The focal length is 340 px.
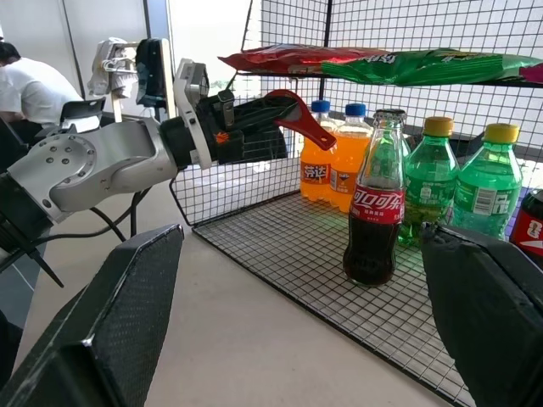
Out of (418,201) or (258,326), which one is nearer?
(258,326)

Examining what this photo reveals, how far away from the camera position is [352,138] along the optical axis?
47.0cm

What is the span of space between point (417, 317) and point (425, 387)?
0.07 meters

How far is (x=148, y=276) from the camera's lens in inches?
2.97

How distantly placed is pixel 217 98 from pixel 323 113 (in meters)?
0.24

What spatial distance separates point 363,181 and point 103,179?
0.24 meters

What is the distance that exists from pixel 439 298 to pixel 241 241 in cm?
35.3

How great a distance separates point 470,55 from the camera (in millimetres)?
224

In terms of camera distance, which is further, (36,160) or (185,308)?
(185,308)

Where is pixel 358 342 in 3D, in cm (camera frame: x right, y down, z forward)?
(7.5, 11.8, 27.8)

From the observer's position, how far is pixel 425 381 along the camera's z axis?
0.798 feet

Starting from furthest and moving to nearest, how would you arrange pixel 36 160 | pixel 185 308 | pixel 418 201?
pixel 418 201 > pixel 185 308 > pixel 36 160

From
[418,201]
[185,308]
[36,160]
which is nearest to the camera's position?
[36,160]

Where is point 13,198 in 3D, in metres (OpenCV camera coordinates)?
(-0.201, -0.002, 0.258)

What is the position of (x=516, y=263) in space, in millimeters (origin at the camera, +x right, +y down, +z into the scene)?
(51, 13, 68)

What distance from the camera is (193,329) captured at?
295 millimetres

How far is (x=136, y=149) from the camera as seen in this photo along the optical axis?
298mm

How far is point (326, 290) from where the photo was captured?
34.1 centimetres

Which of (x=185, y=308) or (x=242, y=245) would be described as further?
(x=242, y=245)

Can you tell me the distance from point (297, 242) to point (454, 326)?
34.5 centimetres

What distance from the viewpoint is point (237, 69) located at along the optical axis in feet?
1.30

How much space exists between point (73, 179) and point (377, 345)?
0.941ft

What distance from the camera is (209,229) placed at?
46.2cm
